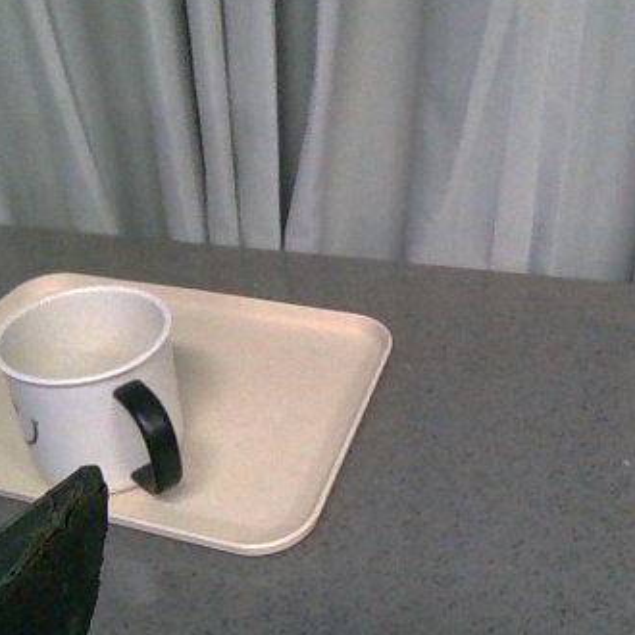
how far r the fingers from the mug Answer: 406 mm
